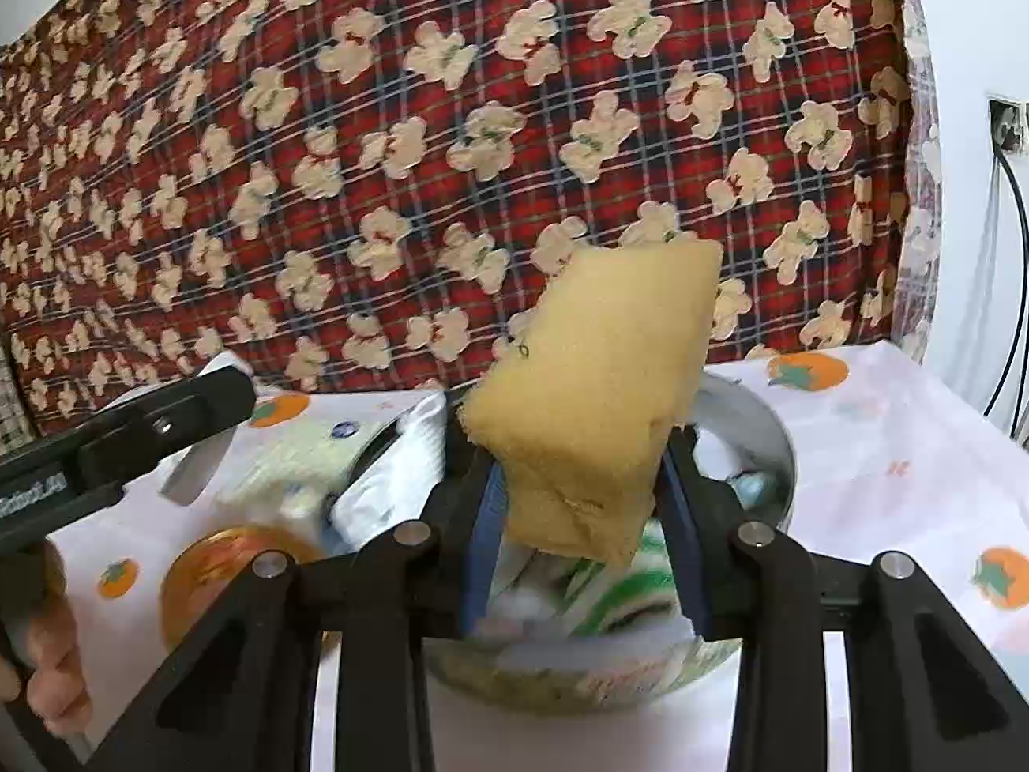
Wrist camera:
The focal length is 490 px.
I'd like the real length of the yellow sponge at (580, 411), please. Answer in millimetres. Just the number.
83
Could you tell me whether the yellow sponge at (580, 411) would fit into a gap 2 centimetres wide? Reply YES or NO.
NO.
